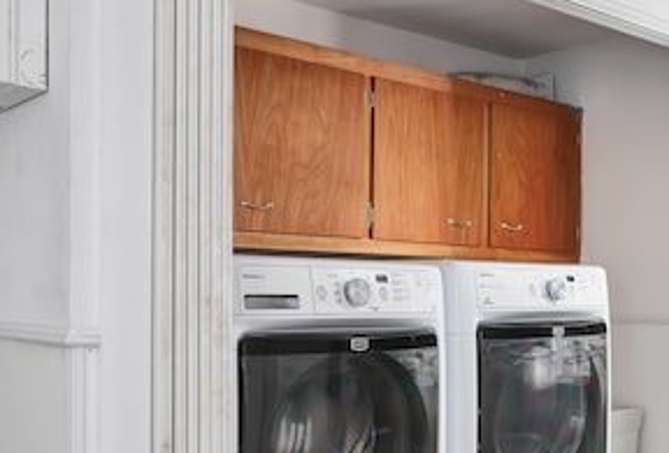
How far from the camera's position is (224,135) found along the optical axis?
1.69m

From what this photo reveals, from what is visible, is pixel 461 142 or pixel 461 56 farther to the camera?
pixel 461 56

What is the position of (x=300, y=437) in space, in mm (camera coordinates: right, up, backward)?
(-76, -478, -1987)

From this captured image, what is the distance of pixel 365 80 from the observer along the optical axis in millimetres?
2838

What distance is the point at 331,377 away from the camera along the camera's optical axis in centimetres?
205

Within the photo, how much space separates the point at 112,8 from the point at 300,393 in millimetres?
898

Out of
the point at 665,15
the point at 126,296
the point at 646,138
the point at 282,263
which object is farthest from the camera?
the point at 646,138

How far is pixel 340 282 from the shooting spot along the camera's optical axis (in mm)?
2113

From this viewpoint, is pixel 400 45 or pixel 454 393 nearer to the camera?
pixel 454 393

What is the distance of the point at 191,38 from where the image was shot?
1658 millimetres

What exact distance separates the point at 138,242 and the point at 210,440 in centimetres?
38

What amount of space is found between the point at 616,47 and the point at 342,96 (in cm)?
136

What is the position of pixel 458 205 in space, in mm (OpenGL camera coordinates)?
(429, 69, -3073)

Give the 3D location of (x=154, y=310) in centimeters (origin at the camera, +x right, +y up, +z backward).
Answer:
(-32, -15, -159)

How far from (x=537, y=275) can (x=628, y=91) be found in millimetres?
1263

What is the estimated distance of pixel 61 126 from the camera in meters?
1.54

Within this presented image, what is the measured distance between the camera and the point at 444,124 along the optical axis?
9.99 ft

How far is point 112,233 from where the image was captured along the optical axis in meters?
1.54

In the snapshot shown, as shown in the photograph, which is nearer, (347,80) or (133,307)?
(133,307)

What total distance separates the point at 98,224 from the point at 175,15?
0.40 m

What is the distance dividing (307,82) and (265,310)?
3.16ft

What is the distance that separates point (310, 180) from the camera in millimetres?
2692

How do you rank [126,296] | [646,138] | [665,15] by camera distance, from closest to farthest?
[126,296], [665,15], [646,138]
